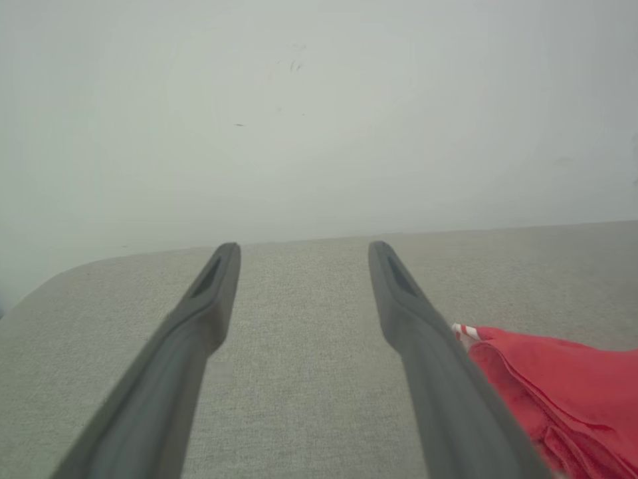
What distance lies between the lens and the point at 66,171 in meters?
0.593

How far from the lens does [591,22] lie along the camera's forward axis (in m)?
0.552

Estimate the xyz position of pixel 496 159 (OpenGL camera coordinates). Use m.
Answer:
(0.358, 0.162, -0.648)

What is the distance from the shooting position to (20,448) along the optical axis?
8.91 inches

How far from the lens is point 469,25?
54.0cm

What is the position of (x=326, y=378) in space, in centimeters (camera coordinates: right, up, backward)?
(0.6, -11.4, -26.9)

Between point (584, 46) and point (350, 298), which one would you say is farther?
point (584, 46)

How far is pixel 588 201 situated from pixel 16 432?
3.227ft

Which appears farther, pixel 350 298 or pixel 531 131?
pixel 531 131

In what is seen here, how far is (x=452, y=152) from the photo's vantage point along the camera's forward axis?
633 mm

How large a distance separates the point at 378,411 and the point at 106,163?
0.621m

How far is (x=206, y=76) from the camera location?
54.2 cm

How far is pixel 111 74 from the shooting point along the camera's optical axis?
0.528m

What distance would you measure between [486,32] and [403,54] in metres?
0.153

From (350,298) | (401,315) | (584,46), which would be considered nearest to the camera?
(401,315)

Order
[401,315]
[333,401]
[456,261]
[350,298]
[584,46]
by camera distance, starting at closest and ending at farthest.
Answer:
[401,315], [333,401], [350,298], [456,261], [584,46]

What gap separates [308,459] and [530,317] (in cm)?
25.0

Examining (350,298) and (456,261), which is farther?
(456,261)

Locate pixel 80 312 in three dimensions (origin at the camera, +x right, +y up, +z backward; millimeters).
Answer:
(-275, -84, -369)

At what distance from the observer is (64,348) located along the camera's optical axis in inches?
12.38

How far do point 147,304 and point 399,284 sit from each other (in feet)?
1.180

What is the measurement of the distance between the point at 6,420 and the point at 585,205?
0.992 metres

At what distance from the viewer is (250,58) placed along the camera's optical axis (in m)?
0.535
